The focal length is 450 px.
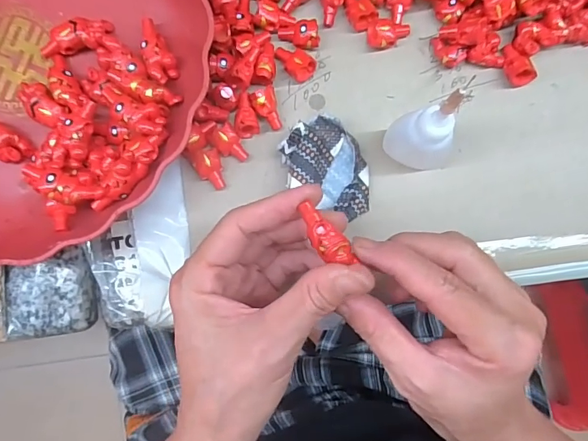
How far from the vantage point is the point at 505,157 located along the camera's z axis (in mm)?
283

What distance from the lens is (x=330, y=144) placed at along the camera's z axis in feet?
0.866

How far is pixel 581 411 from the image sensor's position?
0.857 meters

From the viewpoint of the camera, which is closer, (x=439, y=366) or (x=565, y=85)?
(x=439, y=366)

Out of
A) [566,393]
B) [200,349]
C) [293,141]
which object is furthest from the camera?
[566,393]

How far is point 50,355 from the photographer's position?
956 mm

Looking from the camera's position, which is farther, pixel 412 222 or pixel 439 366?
pixel 412 222

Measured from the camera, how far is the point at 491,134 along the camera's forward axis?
0.930 feet

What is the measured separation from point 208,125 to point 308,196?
0.100 metres

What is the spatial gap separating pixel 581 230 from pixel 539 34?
4.81 inches

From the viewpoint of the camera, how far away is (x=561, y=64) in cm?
28.4

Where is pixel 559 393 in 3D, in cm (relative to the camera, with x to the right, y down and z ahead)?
(53.5, 34.9, 91.0)

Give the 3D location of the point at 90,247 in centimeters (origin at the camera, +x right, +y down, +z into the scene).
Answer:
(-12.8, 1.7, 28.2)

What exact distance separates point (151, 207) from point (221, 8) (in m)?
0.127

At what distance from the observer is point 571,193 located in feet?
0.928

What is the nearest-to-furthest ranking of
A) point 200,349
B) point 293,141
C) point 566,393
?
point 200,349 < point 293,141 < point 566,393

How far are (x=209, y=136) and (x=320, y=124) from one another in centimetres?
6.8

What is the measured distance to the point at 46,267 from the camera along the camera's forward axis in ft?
0.911

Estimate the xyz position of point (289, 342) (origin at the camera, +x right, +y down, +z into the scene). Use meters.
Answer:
(-0.002, 0.052, 0.191)

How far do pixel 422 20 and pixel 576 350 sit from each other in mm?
808

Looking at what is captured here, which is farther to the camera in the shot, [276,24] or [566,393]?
[566,393]

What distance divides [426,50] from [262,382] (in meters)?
0.223

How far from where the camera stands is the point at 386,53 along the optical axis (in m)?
0.285
